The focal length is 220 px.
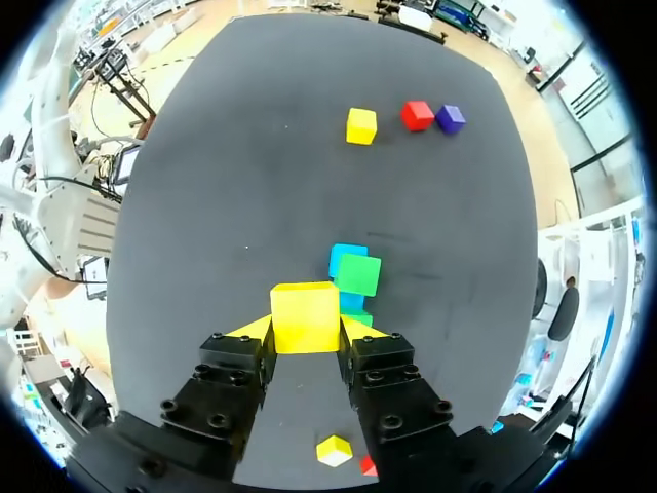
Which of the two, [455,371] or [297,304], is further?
[455,371]

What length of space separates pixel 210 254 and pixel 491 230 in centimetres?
35.6

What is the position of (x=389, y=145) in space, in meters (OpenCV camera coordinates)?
(0.093, -0.115, 0.238)

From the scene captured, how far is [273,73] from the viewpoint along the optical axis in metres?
0.255

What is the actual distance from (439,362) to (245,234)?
27.4 cm

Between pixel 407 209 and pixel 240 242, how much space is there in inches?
7.29

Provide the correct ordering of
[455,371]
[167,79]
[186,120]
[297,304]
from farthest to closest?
[167,79] → [186,120] → [455,371] → [297,304]

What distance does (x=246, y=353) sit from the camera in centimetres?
6.3

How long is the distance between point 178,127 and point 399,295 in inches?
14.39

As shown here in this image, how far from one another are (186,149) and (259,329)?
261mm

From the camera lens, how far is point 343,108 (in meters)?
0.245

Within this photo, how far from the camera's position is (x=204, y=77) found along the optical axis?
257mm

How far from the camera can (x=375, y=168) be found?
0.233 meters

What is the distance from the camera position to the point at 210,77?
10.08 inches

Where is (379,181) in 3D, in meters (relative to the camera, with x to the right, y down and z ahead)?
(0.074, -0.065, 0.231)

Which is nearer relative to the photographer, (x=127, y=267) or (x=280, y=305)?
(x=280, y=305)

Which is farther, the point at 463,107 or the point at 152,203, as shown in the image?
the point at 463,107

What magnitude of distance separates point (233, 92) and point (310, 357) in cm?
35.9

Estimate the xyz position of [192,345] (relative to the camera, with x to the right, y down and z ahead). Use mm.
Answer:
(-141, 124, 201)

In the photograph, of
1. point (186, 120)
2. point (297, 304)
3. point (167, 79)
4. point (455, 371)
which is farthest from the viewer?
point (167, 79)

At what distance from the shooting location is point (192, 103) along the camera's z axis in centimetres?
24.7

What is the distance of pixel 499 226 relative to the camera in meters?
0.226

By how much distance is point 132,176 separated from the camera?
9.02 inches
